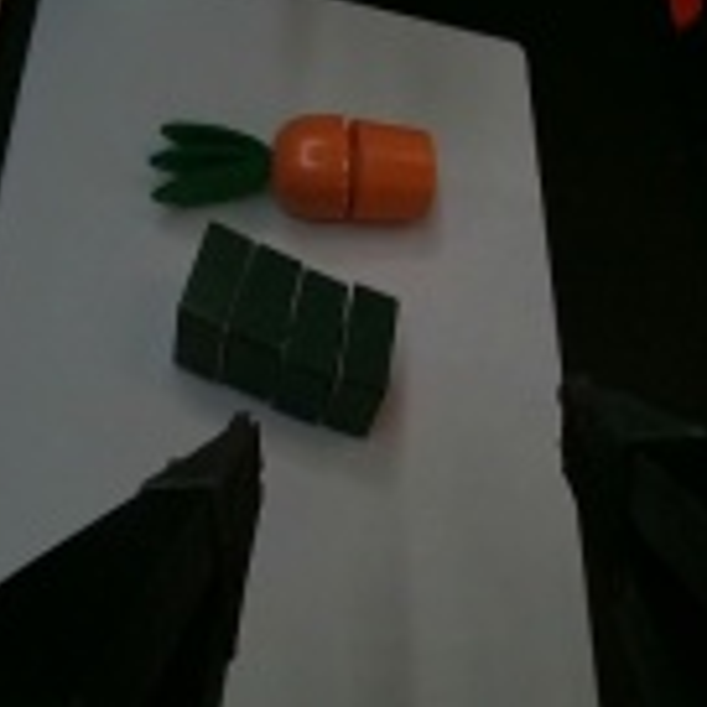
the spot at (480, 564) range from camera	35cm
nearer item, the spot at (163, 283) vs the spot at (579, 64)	the spot at (163, 283)
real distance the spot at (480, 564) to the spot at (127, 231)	19cm
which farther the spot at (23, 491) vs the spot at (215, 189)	the spot at (215, 189)
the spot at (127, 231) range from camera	37cm
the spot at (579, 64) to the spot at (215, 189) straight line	22cm
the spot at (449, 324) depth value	39cm
